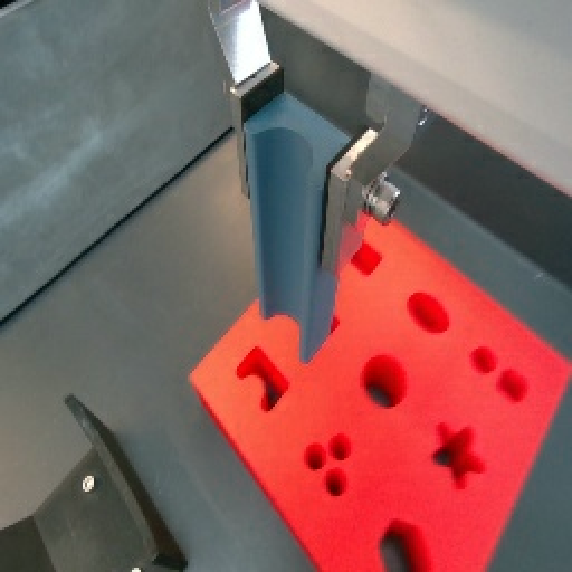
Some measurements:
In this photo, of the surface at (92, 110) and the surface at (485, 425), the one closer to the camera is the surface at (485, 425).
Of the surface at (144, 197) and the surface at (191, 320), the one in front from the camera's view is the surface at (191, 320).
The surface at (92, 110) and the surface at (25, 224) sit about 12.9 centimetres from each other.
From the surface at (144, 197) to the surface at (77, 472) it is 25.5 centimetres.
The surface at (191, 320) lies at a distance from the surface at (485, 425) of about 28.3 centimetres.
The camera's distance to the surface at (77, 472) comes out to 31.0 centimetres.
